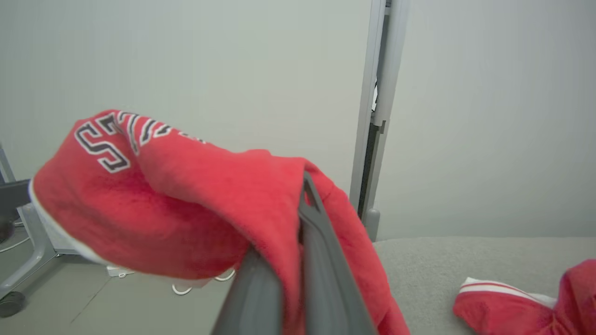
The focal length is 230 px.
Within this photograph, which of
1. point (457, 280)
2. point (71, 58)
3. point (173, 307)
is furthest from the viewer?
point (173, 307)

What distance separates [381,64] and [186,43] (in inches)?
17.17

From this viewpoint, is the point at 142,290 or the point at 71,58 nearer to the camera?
the point at 71,58

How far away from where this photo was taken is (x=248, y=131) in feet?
1.847

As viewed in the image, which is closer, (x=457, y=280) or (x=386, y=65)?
(x=457, y=280)

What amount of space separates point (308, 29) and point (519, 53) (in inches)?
19.66

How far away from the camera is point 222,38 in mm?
483

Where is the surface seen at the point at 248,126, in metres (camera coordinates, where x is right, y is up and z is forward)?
(-0.116, 0.097, 0.558)

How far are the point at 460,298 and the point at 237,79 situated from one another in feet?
1.772

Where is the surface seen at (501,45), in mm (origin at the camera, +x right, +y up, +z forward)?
(469, 276, 495)

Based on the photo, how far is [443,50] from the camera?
0.502m

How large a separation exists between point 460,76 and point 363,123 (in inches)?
9.76

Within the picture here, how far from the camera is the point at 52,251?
0.694m

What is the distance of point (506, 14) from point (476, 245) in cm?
50.6

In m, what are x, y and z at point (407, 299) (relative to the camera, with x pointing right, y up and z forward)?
(0.140, -0.169, 0.281)

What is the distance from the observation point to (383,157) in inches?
23.81

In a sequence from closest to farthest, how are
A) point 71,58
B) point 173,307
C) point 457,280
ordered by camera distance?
point 457,280 < point 71,58 < point 173,307

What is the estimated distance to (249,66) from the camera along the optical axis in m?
0.506

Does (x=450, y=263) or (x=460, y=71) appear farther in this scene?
(x=460, y=71)

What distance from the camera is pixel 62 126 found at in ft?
1.792

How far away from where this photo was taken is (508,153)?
0.603 metres

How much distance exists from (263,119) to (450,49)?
1.500ft

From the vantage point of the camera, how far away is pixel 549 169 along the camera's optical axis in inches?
24.54
